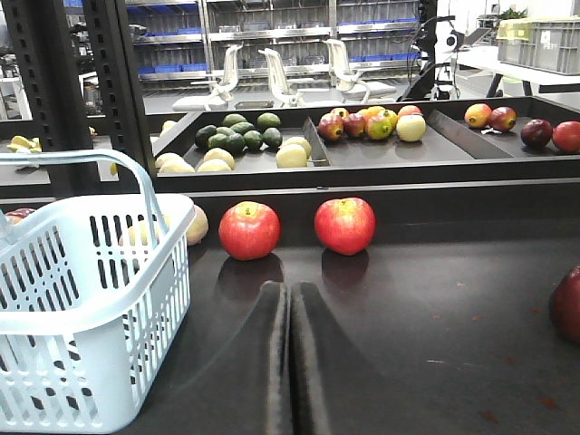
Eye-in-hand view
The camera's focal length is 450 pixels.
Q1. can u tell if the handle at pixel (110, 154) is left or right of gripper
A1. Hmm, left.

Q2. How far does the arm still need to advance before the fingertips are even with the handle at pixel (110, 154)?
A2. 12.1 inches more.

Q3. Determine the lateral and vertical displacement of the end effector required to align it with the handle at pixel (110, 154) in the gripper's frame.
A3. You'd move 6.3 inches to the left and 1.4 inches down.

